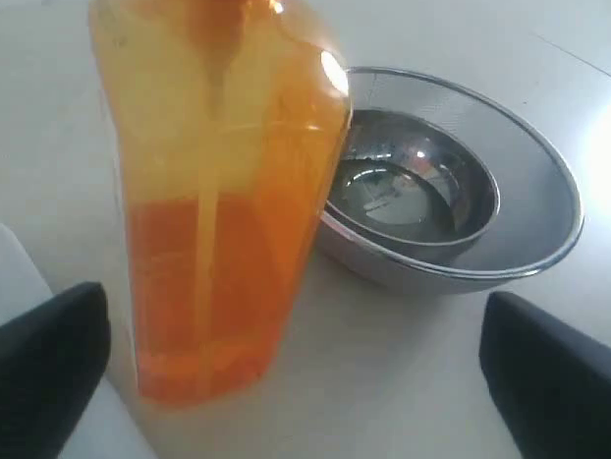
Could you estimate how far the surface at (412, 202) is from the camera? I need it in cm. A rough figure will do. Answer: ~37 cm
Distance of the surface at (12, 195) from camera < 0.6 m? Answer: yes
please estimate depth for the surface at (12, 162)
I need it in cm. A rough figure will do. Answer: ~36 cm
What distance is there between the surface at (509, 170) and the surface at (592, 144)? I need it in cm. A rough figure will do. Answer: ~21 cm
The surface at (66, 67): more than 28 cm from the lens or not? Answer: yes
